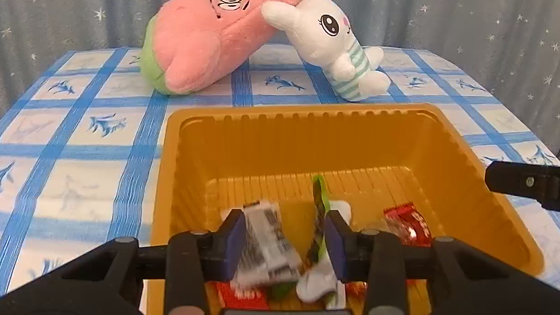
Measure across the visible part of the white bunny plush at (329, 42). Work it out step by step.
Real size ~ 16.5 cm
Endpoints: (289, 3), (383, 95)
Size in pixels = sqrt((383 - 289)**2 + (95 - 3)**2) = 132 px
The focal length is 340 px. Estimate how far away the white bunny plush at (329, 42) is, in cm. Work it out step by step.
Depth = focal length * real size / size in pixels = 340 * 16.5 / 132 = 42.5 cm
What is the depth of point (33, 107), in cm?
39.5
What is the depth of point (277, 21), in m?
0.389
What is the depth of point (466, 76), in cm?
59.3
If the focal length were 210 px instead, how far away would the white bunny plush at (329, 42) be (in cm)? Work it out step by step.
Depth = focal length * real size / size in pixels = 210 * 16.5 / 132 = 26.2 cm
